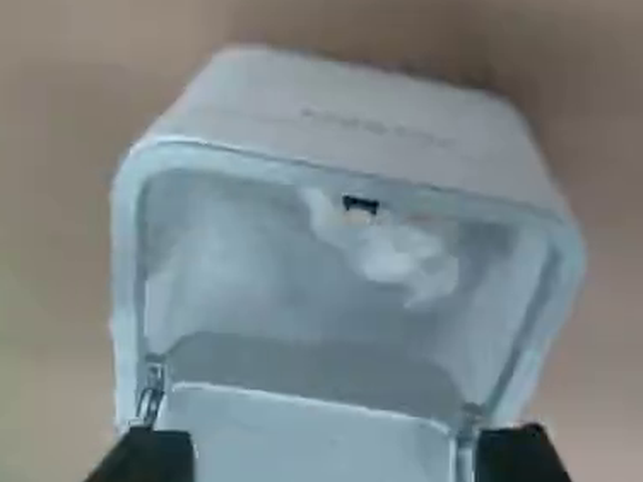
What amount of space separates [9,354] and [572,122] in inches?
13.81

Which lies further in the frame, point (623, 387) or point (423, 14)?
point (623, 387)

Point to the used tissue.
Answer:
(402, 252)

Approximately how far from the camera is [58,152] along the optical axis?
13.24 inches

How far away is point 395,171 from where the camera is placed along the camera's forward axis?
7.80 inches

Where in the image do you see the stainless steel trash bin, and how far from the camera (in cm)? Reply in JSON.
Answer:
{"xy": [344, 123], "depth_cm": 22.6}

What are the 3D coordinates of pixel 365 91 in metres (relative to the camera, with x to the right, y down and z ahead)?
(0.018, -0.060, 0.263)

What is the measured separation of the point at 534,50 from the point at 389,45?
0.211 feet

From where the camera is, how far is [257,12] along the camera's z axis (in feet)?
0.942

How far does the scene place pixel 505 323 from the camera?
24.9 cm

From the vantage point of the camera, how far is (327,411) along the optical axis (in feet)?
0.953

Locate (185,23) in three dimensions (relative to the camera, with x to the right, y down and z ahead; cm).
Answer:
(-5.9, -9.5, 29.4)

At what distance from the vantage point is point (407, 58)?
0.956ft

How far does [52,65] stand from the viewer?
0.311 metres

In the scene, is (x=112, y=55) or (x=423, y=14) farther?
(x=112, y=55)

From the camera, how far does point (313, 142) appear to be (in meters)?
0.208

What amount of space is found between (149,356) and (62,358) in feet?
0.640

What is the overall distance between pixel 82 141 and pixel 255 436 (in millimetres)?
166
